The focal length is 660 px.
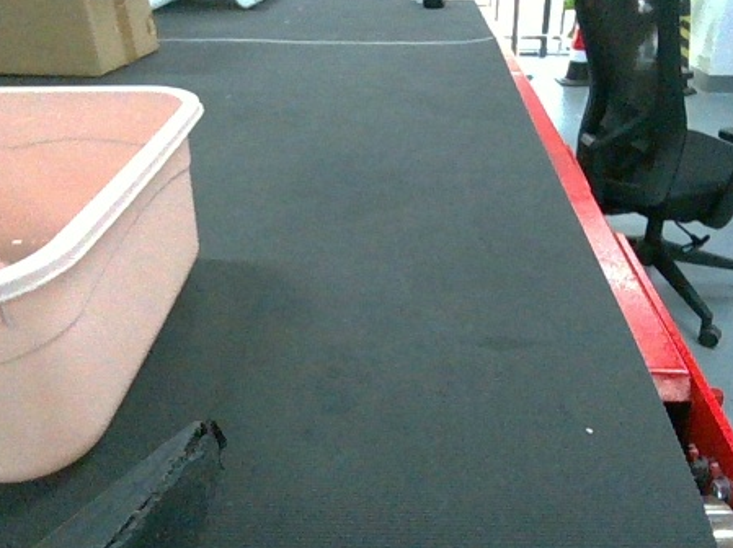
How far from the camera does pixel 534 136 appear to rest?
36.23 inches

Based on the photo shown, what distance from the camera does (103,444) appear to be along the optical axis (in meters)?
0.412

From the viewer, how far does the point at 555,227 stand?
2.172ft

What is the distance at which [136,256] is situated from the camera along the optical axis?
1.411 ft

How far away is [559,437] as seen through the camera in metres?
0.399

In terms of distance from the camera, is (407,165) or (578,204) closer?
(578,204)

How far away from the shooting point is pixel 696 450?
0.413m

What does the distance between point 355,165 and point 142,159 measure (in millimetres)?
431

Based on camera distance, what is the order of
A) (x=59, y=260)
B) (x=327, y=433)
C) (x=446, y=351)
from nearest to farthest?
1. (x=59, y=260)
2. (x=327, y=433)
3. (x=446, y=351)

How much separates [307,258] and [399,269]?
0.288 ft

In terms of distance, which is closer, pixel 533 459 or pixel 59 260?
pixel 59 260

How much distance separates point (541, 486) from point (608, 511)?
3.9 centimetres

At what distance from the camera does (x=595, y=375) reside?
0.450m

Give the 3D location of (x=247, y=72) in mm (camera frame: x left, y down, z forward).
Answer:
(224, -382, 1272)

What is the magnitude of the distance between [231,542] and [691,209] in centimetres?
166.9

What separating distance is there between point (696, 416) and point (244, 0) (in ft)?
6.187

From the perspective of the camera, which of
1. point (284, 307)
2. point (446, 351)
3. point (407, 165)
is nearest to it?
point (446, 351)

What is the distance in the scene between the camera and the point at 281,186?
77.3cm

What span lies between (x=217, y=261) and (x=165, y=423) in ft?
0.705

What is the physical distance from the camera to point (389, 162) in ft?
2.748

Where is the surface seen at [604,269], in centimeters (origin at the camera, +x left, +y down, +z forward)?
(-21.8, -0.4, 58.5)

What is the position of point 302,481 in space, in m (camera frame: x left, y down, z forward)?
(0.037, 0.121, 0.381)
